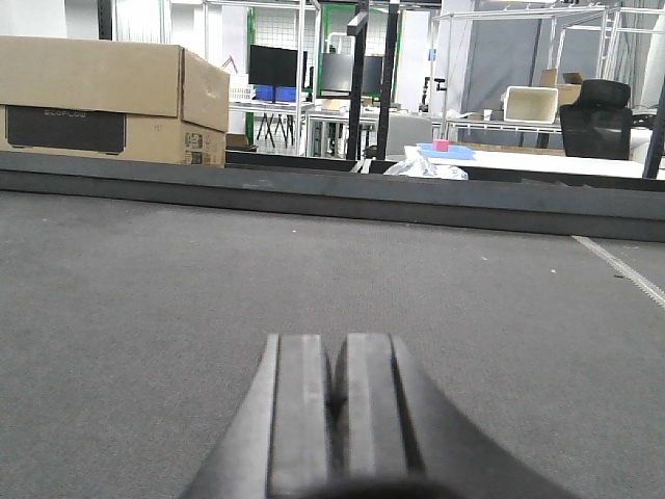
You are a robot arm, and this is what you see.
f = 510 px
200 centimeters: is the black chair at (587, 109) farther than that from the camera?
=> Yes
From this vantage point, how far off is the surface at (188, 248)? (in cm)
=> 73.5
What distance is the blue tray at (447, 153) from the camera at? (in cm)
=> 215.0
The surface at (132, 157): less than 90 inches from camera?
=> Yes
